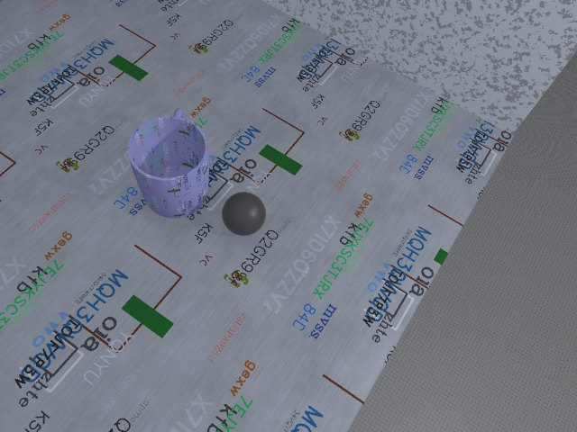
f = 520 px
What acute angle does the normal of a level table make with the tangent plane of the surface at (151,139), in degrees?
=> 1
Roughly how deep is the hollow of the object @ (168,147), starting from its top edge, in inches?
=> 4
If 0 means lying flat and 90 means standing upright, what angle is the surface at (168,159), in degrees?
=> 85
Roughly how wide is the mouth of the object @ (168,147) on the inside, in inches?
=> 3
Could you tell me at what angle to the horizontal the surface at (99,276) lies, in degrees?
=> 0
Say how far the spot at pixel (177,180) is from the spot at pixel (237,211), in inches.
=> 3
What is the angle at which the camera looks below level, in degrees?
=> 61
